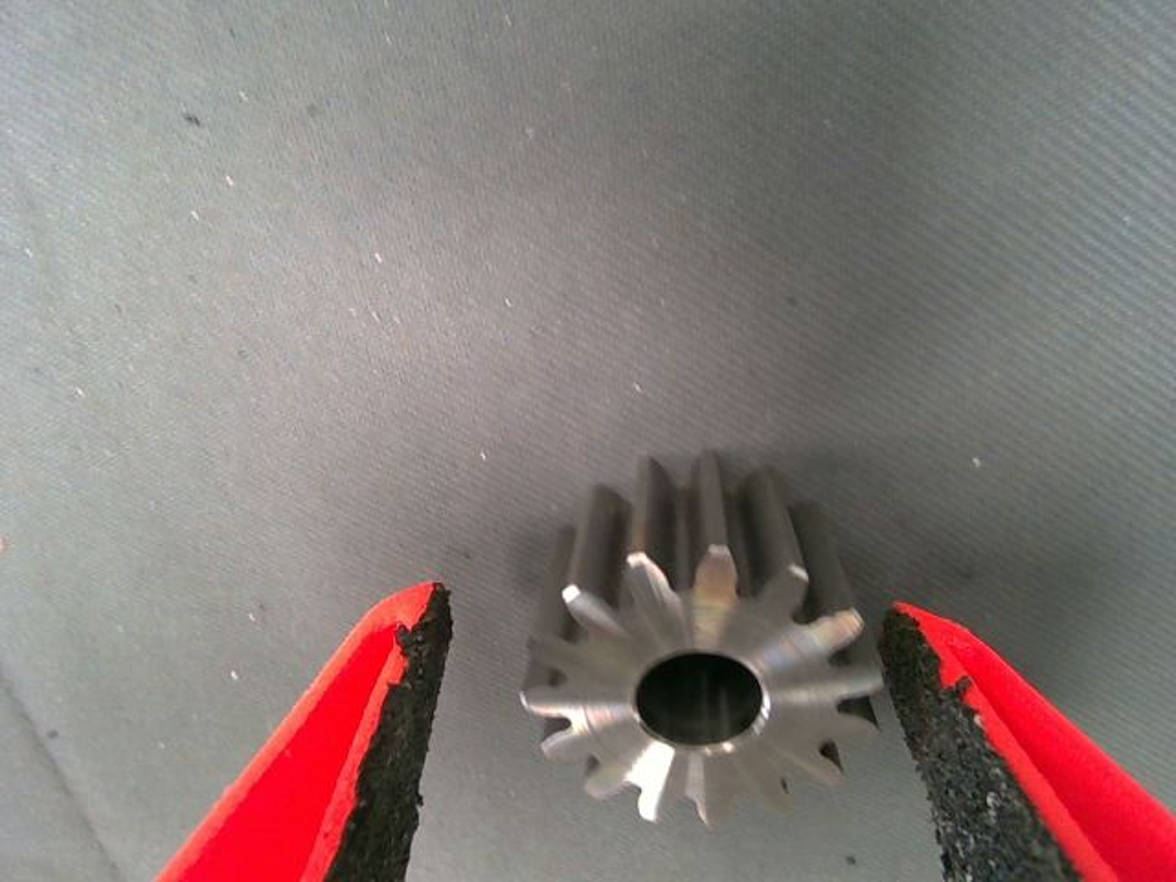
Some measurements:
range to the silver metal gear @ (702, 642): 80 mm.
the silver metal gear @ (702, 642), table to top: 23 mm.
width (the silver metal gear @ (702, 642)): 39 mm.
